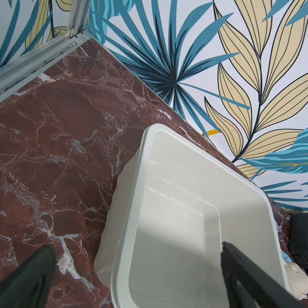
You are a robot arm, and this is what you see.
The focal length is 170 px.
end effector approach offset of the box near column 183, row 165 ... 201 mm
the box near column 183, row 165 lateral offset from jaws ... right by 84 mm
